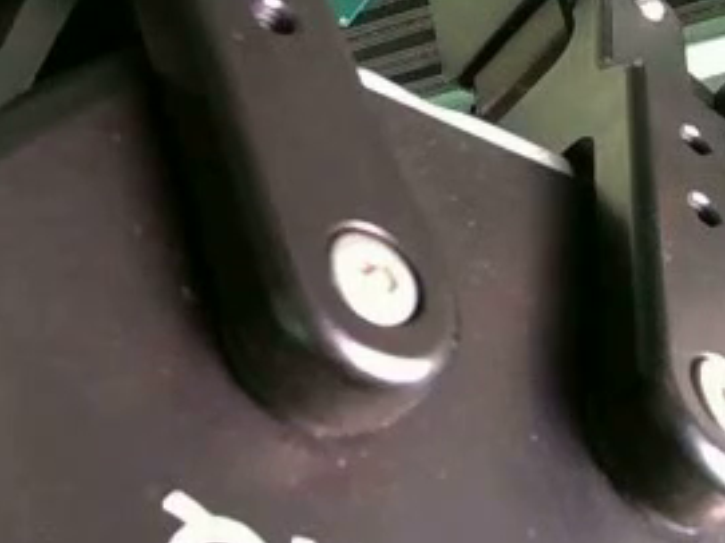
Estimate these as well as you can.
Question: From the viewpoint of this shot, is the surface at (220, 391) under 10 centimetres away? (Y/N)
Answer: Y

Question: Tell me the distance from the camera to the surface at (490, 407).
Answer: Approximately 8.1 centimetres.

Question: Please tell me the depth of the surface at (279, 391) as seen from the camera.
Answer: Maybe 6.9 centimetres.

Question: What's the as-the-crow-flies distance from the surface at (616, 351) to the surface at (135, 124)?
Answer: I get 4.2 centimetres.

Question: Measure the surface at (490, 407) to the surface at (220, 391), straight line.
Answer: About 2.2 centimetres.

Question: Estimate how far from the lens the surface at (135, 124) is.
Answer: 7.9 centimetres from the camera.

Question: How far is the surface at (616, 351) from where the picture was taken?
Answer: Approximately 8.7 centimetres.

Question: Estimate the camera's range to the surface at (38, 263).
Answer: Roughly 6.7 centimetres from the viewpoint.

